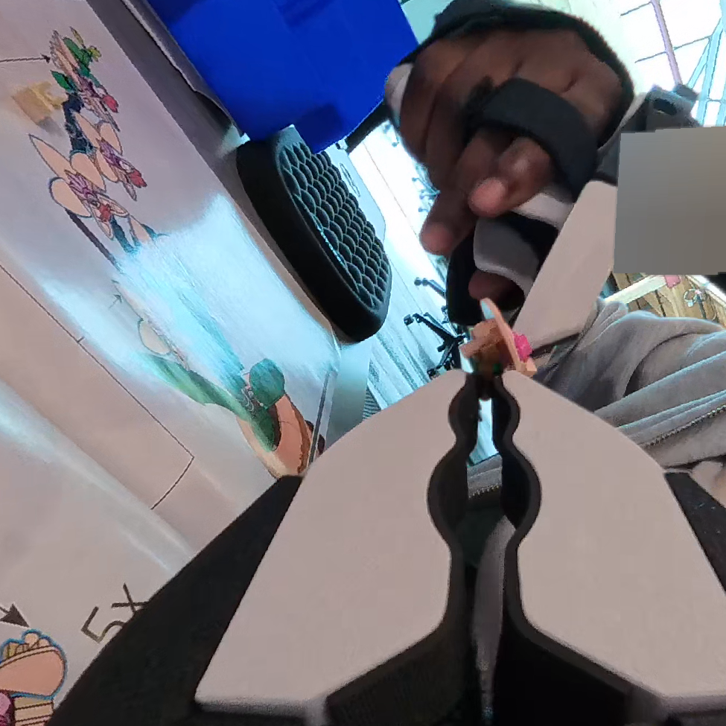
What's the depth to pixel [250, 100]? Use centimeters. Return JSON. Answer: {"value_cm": 34.4}
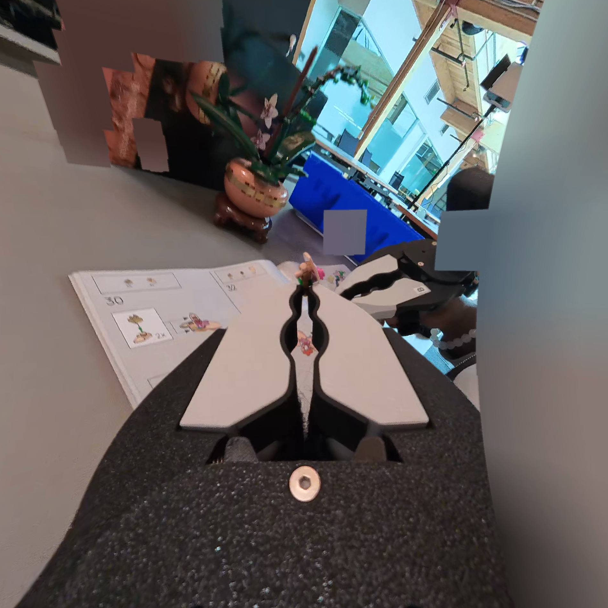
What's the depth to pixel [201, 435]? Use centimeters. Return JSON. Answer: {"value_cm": 6.2}
